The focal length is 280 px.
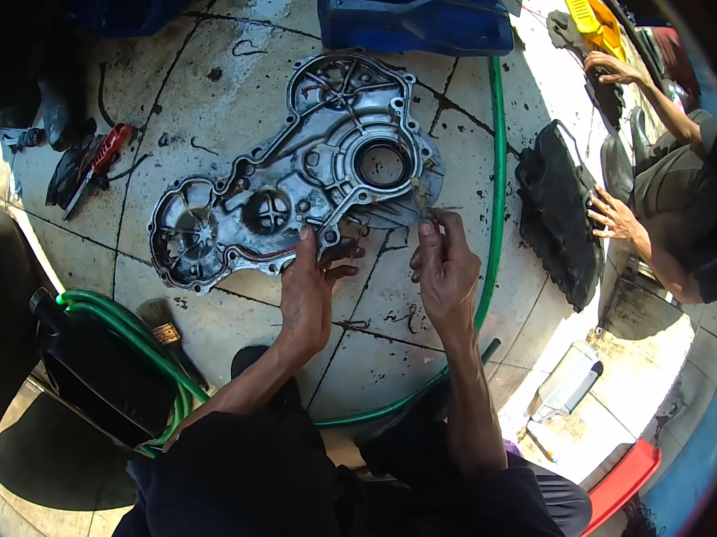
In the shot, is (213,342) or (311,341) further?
(213,342)

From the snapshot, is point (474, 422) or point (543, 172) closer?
point (474, 422)

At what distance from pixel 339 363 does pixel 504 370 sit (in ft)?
1.393

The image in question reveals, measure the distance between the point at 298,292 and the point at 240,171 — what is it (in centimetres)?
16.8

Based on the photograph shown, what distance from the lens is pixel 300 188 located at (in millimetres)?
306

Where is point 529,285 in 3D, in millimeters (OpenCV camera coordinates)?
(370, 33, 508)

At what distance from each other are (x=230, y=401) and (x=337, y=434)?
0.352 m

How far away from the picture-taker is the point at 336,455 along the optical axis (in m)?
0.524

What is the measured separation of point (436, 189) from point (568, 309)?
577mm

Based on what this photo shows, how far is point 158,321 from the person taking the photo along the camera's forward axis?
0.328 m

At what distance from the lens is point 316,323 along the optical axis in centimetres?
28.5

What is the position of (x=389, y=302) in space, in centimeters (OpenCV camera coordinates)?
(5.1, 5.5, 44.1)

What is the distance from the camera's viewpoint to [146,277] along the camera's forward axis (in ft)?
1.080

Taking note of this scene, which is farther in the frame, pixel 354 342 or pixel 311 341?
pixel 354 342

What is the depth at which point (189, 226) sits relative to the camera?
0.317 metres

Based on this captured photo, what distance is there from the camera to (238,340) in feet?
1.304

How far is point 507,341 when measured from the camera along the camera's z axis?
54.7cm

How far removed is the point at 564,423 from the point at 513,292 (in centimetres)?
65.8

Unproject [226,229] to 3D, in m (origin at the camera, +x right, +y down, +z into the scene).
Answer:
(-0.158, -0.049, 0.304)

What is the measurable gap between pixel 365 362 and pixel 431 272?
25.1 cm

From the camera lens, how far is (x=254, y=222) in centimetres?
32.6
